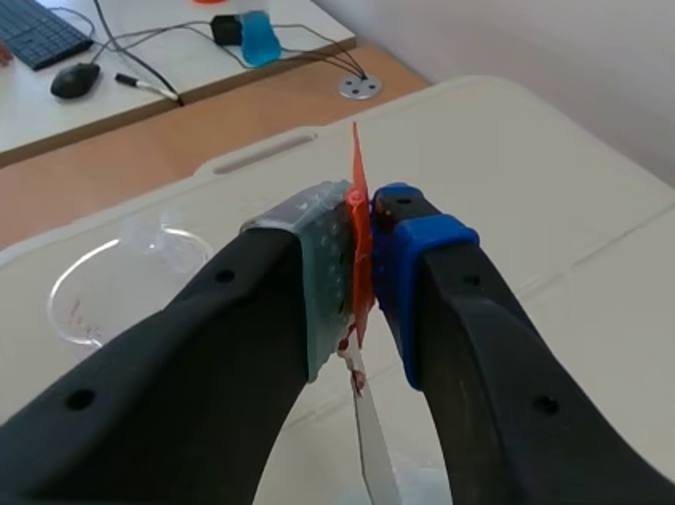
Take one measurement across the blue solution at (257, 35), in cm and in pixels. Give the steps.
Real size ~ 8.6 cm
Edge pixels: (253, 12), (263, 62)
Apparent size = sqrt((263 - 253)**2 + (62 - 12)**2) = 51 px
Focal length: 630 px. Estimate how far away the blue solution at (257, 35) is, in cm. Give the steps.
Distance = focal length * real size / apparent size = 630 * 8.6 / 51 = 106.2 cm
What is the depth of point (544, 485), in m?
0.06
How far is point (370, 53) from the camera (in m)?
1.14
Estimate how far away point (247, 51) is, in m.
1.10
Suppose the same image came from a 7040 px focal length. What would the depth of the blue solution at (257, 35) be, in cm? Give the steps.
Distance = focal length * real size / apparent size = 7040 * 8.6 / 51 = 1187.1 cm
